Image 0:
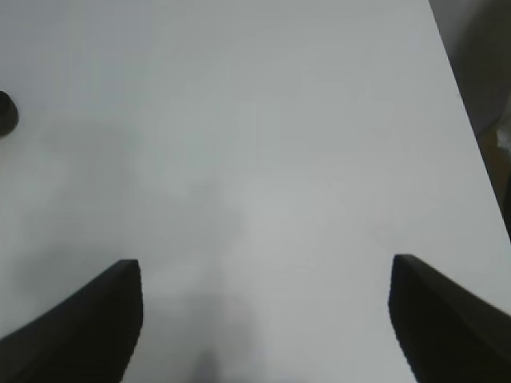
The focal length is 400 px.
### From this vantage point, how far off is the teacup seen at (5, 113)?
0.395 m.

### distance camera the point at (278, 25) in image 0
0.500 m.

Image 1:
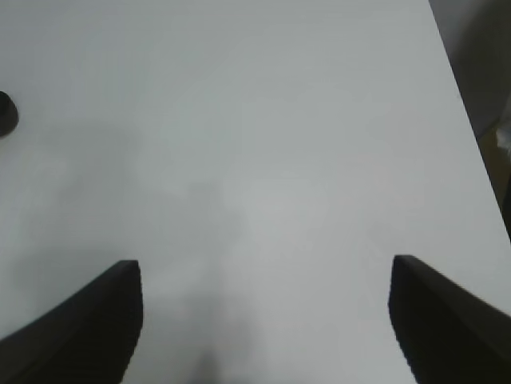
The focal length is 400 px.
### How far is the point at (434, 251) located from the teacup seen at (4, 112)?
0.432 m.

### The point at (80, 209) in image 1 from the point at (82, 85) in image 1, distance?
0.151 m.

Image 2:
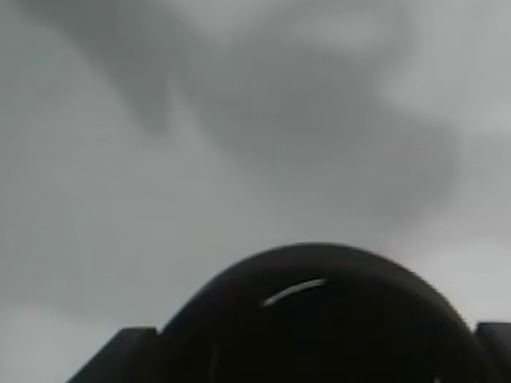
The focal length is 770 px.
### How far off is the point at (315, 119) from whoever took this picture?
0.196 m.

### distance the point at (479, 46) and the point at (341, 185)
0.048 m.

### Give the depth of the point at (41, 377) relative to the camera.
0.221 m.

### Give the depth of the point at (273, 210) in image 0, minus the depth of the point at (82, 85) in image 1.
-0.064 m.

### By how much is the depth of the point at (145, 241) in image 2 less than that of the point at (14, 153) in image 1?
0.199 m.

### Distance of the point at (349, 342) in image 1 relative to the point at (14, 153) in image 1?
0.368 m.

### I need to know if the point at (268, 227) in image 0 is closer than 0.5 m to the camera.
Yes.

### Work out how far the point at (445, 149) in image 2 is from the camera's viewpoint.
0.192 m.

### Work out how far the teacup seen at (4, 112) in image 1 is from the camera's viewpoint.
0.394 m.

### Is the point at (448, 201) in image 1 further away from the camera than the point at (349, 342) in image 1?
Yes.

